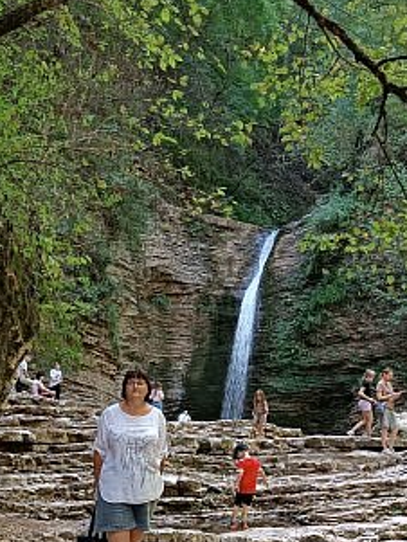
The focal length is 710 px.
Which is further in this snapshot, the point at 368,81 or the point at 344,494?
the point at 344,494

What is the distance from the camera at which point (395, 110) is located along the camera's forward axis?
20.3 meters

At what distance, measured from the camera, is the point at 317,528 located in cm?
758

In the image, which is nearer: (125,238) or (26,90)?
(26,90)

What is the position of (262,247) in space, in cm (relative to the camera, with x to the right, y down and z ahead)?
(204, -78, 2442)

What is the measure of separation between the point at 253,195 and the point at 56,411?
16528 mm

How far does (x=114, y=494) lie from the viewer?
4.58 metres

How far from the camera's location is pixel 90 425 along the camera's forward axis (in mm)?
12218

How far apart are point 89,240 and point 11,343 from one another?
1134 centimetres

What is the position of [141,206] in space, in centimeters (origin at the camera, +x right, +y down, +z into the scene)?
(-181, -188, 2174)

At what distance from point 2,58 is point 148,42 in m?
1.37

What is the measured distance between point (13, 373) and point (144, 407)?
117 inches

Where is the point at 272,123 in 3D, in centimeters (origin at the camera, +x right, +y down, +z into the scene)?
(271, -559, 2773)

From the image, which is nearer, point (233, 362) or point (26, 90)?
point (26, 90)

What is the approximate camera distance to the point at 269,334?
2173 centimetres

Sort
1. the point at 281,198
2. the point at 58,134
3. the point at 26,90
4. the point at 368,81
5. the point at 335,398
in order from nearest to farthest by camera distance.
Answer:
the point at 368,81, the point at 26,90, the point at 58,134, the point at 335,398, the point at 281,198

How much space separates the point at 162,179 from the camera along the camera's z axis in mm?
23450

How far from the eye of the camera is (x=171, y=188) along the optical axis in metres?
23.4

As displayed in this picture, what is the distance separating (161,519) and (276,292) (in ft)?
48.1

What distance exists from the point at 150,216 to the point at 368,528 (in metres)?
16.5

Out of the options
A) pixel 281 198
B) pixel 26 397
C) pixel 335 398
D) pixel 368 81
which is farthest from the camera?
pixel 281 198

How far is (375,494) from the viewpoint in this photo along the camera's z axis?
908 cm

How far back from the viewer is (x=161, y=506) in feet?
29.0
